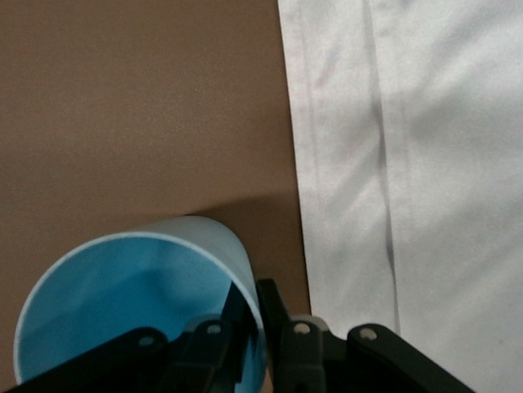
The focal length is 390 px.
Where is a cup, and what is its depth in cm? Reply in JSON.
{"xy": [162, 275], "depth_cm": 20.2}
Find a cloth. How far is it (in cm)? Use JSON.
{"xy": [440, 41], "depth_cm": 18.0}
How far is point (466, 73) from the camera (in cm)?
18.1
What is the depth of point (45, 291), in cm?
14.1
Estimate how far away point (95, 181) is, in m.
0.197
